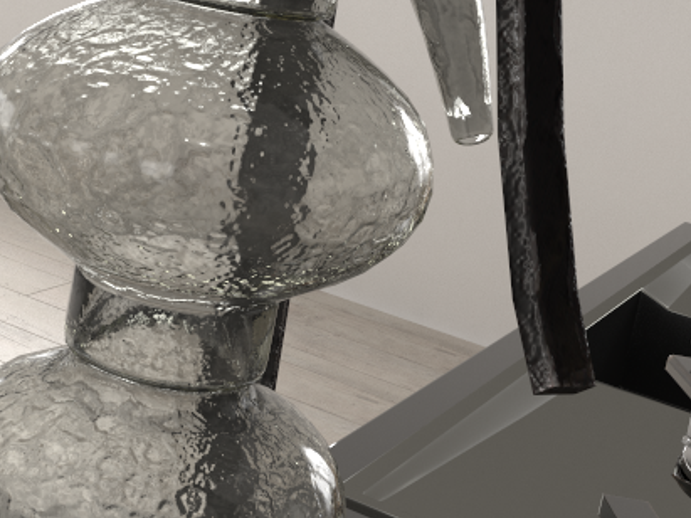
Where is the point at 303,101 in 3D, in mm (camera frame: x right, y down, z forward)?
(-8, -32, 303)

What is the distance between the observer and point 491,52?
4.33 meters

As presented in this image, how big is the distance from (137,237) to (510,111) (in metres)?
0.08

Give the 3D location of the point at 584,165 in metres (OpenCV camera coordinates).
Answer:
(0.67, -0.27, 4.27)

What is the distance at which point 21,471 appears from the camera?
32 cm

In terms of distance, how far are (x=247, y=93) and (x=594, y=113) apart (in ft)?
13.2

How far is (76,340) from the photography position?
1.12 ft

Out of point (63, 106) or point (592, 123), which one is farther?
point (592, 123)

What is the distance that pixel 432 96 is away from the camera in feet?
14.5

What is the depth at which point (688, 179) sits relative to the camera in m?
4.16

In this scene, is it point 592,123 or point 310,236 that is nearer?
point 310,236

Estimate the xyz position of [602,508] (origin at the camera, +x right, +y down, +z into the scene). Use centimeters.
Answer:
(18, 17, 111)

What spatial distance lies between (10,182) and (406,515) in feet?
2.48

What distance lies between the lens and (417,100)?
14.6ft

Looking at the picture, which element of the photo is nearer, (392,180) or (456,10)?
(392,180)

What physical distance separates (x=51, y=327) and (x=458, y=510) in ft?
9.44

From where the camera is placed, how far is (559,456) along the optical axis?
1.22 meters

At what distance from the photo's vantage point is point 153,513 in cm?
32

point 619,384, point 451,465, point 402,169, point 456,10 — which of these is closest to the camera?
point 402,169

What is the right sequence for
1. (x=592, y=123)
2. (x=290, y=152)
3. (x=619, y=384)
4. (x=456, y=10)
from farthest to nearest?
1. (x=592, y=123)
2. (x=619, y=384)
3. (x=456, y=10)
4. (x=290, y=152)

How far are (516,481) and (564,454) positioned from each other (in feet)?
0.30

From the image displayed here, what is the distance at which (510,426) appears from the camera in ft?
4.16

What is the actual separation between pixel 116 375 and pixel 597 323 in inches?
51.2
